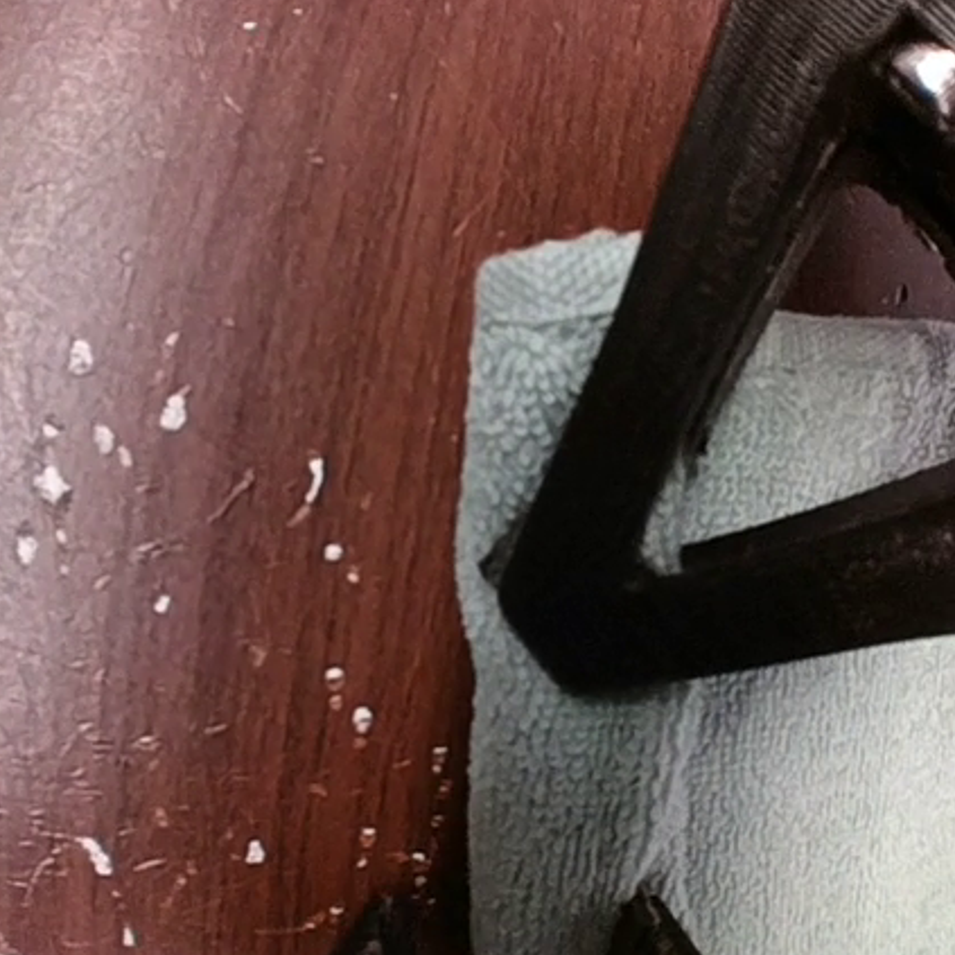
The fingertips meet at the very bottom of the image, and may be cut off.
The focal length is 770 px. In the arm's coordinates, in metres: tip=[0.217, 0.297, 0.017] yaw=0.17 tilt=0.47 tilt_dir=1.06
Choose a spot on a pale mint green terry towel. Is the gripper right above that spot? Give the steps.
Pale mint green terry towel: at (879, 831)
Where the gripper would land: (513, 933)
Error right in the picture ≈ 0.059 m
Error up in the picture ≈ 0.004 m
Picture right, in the arm's axes = (cos(yaw), sin(yaw)) = (cos(0.17), sin(0.17)) = (0.986, 0.169)
Picture up, in the arm's axes = (-sin(yaw), cos(yaw)) = (-0.169, 0.986)
Move = error right · picture right + error up · picture up = 0.059 · (0.986, 0.169) + 0.004 · (-0.169, 0.986) = (0.057, 0.014) m
Goal = tip + move = (0.217, 0.297) + (0.057, 0.014) = (0.274, 0.311) m
Distance to move = √(0.057² + 0.014²) = 0.059 m
Lined up (within 0.02 m)? 0.059 ≥ 0.02, so no
